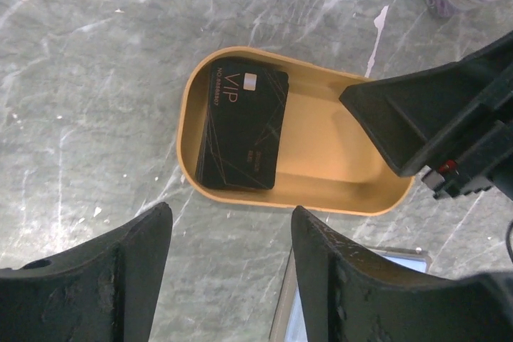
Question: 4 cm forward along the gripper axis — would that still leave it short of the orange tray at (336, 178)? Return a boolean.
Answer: True

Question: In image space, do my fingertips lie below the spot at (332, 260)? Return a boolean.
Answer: False.

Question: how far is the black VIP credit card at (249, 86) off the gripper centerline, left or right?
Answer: Roughly 0.9 cm to the right for the black VIP credit card.

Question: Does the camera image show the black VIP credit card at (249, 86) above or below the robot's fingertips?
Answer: In the camera image, the black VIP credit card at (249, 86) is above the robot's fingertips.

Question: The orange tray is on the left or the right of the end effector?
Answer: The orange tray? right.

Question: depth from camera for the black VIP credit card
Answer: It's roughly 21.4 cm from the lens.

